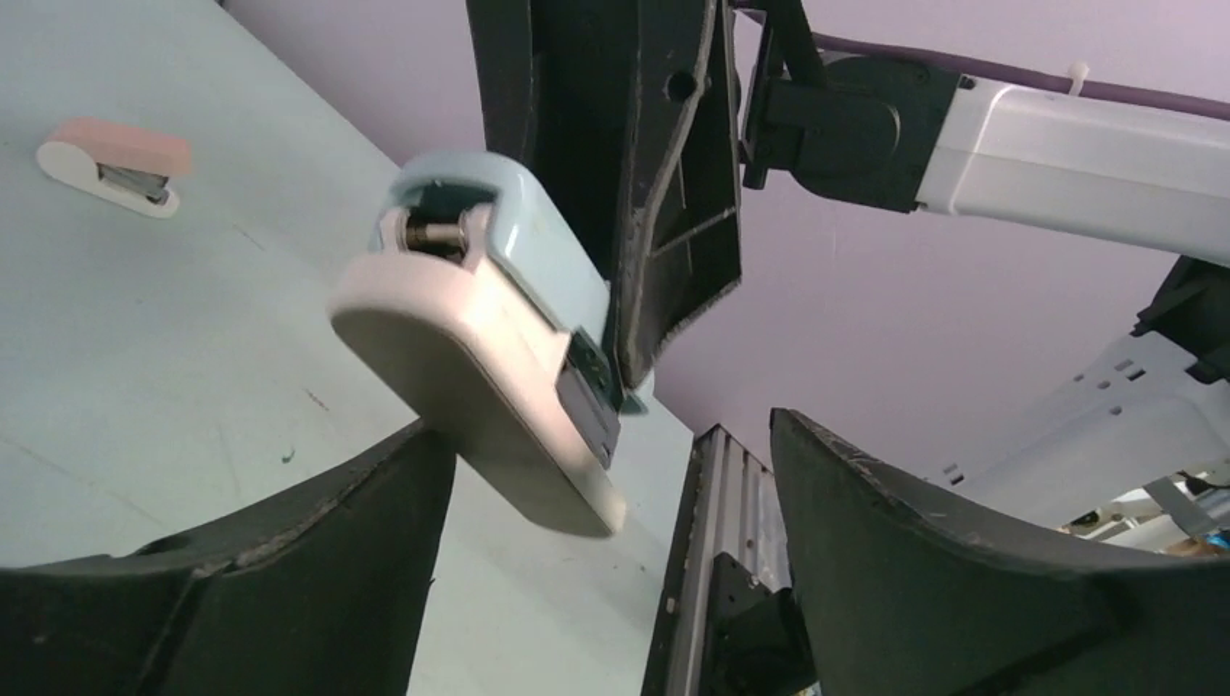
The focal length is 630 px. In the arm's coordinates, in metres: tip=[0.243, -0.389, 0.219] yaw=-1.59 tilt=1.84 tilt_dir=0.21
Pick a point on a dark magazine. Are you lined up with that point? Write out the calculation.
Dark magazine: at (592, 403)
Spot straight below the gripper: (611, 424)
Offset right in the picture ~ -0.009 m
Offset up in the picture ~ -0.002 m
Picture right, in the arm's axes = (cos(yaw), sin(yaw)) = (cos(-1.59), sin(-1.59)) = (-0.019, -1.000)
Picture up, in the arm's axes = (-sin(yaw), cos(yaw)) = (1.000, -0.019)
Move = offset right * picture right + offset up * picture up = -0.009 * (-0.019, -1.000) + (-0.002) * (1.000, -0.019) = (-0.002, 0.009) m
Target = tip + move = (0.243, -0.389) + (-0.002, 0.009) = (0.241, -0.380) m
Length of the move = sqrt((-0.002)**2 + 0.009**2) = 0.009 m
Lined up (within 0.02 m)? 0.009 < 0.02, so yes
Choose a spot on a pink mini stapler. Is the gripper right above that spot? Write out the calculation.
Pink mini stapler: at (113, 163)
Spot straight below the gripper: (611, 424)
Offset right in the picture ~ -0.226 m
Offset up in the picture ~ 0.239 m
Picture right, in the arm's axes = (cos(yaw), sin(yaw)) = (cos(-1.59), sin(-1.59)) = (-0.019, -1.000)
Picture up, in the arm's axes = (-sin(yaw), cos(yaw)) = (1.000, -0.019)
Move = offset right * picture right + offset up * picture up = -0.226 * (-0.019, -1.000) + 0.239 * (1.000, -0.019) = (0.243, 0.221) m
Target = tip + move = (0.243, -0.389) + (0.243, 0.221) = (0.486, -0.168) m
Length of the move = sqrt(0.243**2 + 0.221**2) = 0.328 m
Lined up (within 0.02 m)? 0.328 >= 0.02, so no
